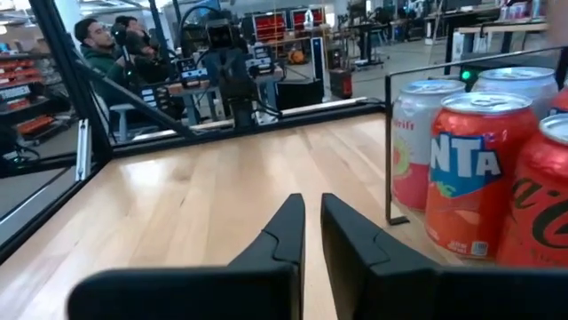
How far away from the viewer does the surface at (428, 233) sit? Maybe 25.9 cm.
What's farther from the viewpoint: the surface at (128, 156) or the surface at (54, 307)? That's the surface at (128, 156).
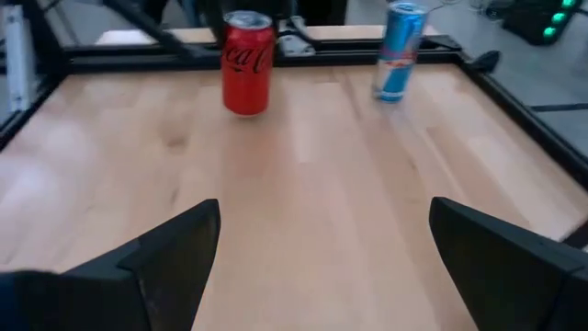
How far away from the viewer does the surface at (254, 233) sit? Maybe 30.1 cm.
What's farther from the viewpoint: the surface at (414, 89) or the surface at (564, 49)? That's the surface at (564, 49).
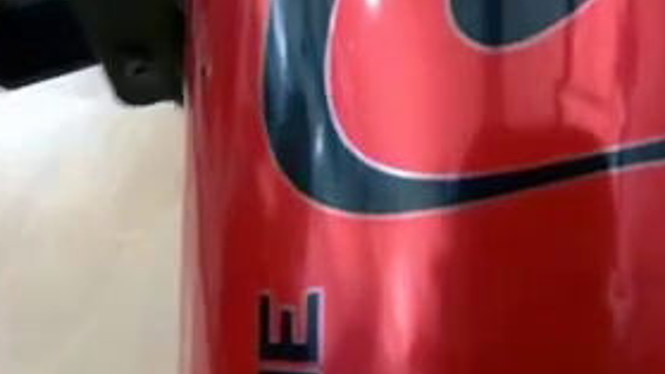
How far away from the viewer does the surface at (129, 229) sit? Maybe 25.0 cm.
